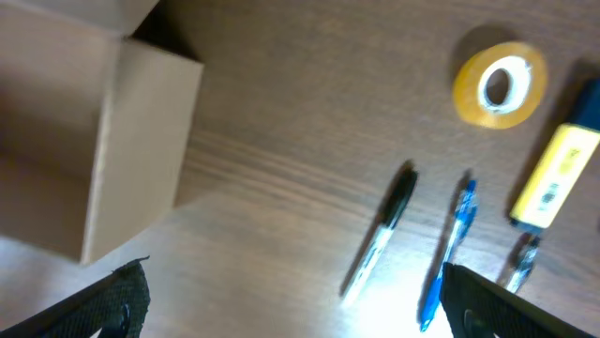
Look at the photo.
The distance from the gripper fingertips to the yellow highlighter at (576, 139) is what? Answer: 23.5 centimetres from the fingertips.
Tell the distance of the fingers tips to the tape roll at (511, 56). Answer: I'd put it at 21.1 centimetres.
